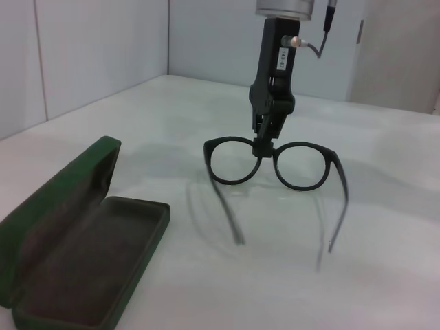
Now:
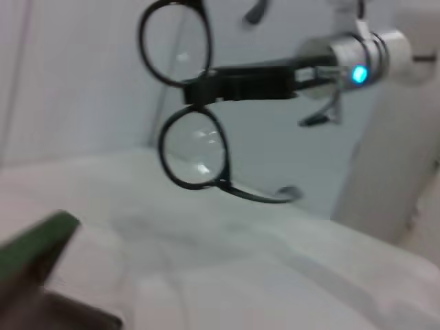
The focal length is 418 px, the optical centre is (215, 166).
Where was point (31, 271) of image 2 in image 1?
[94, 181]
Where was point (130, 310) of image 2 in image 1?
[176, 200]
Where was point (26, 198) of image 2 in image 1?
[75, 137]
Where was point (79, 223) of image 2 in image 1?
[118, 141]
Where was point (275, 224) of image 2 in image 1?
[292, 114]
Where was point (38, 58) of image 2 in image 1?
[48, 16]
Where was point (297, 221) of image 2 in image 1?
[313, 107]
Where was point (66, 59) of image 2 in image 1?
[71, 9]
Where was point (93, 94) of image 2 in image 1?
[103, 35]
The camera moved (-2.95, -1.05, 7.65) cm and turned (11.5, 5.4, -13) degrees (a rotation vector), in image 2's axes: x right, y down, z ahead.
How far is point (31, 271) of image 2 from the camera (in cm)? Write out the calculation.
Match in image 1: (94, 181)
Lens distortion: small
Without the rotation = (94, 181) rotated by (-11.5, -5.4, 13) degrees = (37, 234)
Shift in y = 234 − 271 = -37 px
Pixels from centre = 234 − 166 = 68 px
Depth = (focal length × move down − pixels from centre × move ahead) ÷ shift = (418 × (-1.05) − 68 × 7.65) ÷ (-37) = (-438.9 − 520.2) ÷ (-37) = -959.1 ÷ (-37) = 25.9 cm
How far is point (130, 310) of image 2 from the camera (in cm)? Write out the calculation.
Match in image 1: (176, 200)
Lens distortion: small
Without the rotation = (176, 200) rotated by (-11.5, -5.4, 13) degrees = (117, 273)
Shift in y = 273 − 310 = -37 px
Pixels from centre = 273 − 166 = 107 px
Depth = (focal length × move down − pixels from centre × move ahead) ÷ shift = (418 × (-1.05) − 107 × 7.65) ÷ (-37) = (-438.9 − 818.55) ÷ (-37) = -1257.45 ÷ (-37) = 34.0 cm
